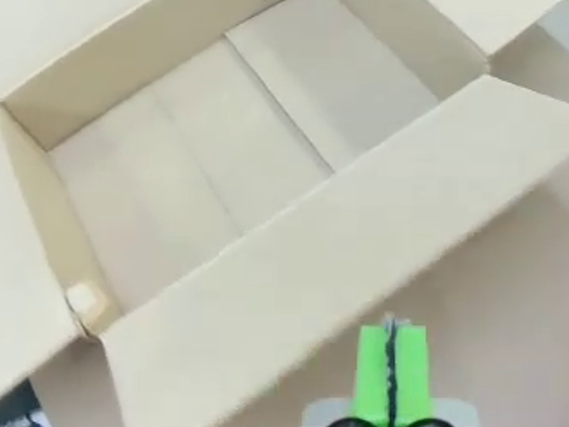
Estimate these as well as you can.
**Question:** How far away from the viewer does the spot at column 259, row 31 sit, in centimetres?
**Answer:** 61.5 centimetres

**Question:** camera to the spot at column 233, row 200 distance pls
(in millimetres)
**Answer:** 541 millimetres

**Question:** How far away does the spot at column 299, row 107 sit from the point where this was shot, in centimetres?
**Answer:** 56.7 centimetres

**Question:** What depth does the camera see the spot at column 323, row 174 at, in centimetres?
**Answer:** 53.6 centimetres

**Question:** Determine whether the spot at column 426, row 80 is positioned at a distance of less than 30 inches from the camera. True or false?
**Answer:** true

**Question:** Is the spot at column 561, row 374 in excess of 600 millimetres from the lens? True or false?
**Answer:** false

